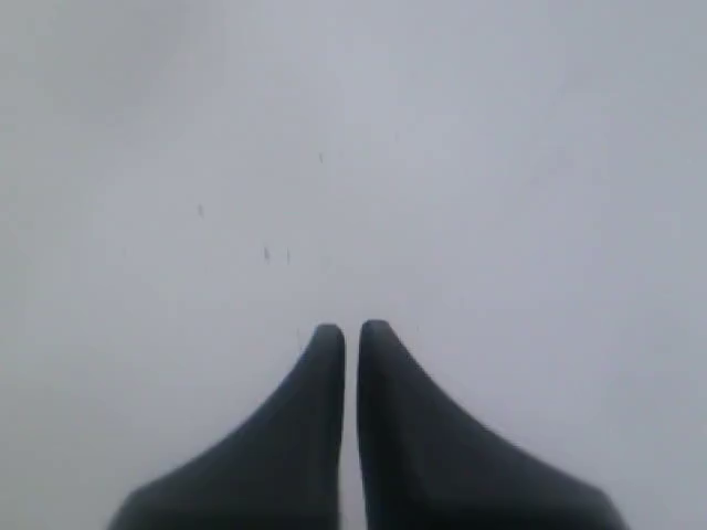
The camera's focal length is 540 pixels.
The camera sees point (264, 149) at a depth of 47.1 centimetres.
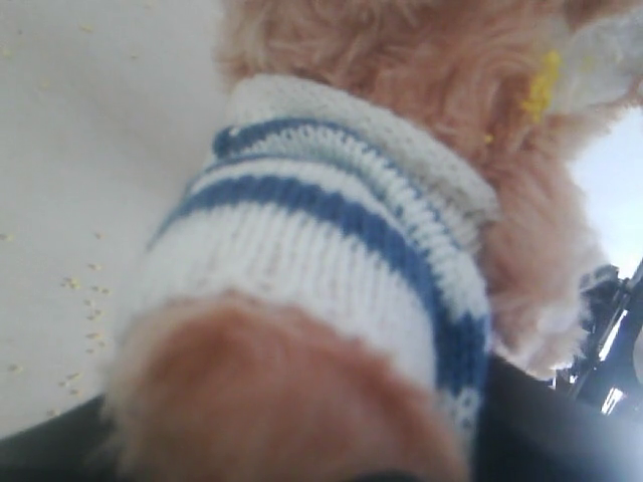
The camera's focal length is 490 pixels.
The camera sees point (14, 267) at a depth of 15.4 centimetres.
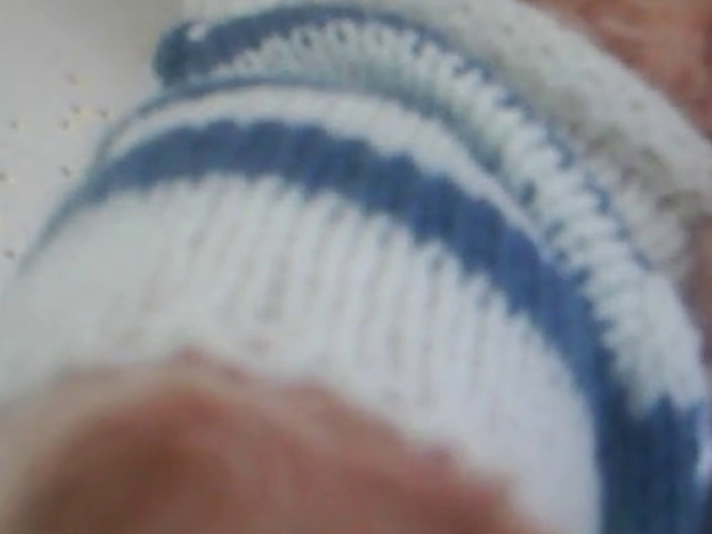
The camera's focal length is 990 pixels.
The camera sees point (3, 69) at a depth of 18.2 centimetres.
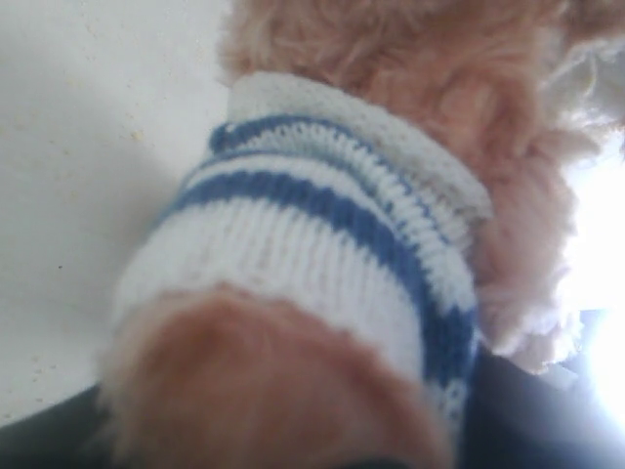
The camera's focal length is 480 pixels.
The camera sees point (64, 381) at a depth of 23.5 centimetres.
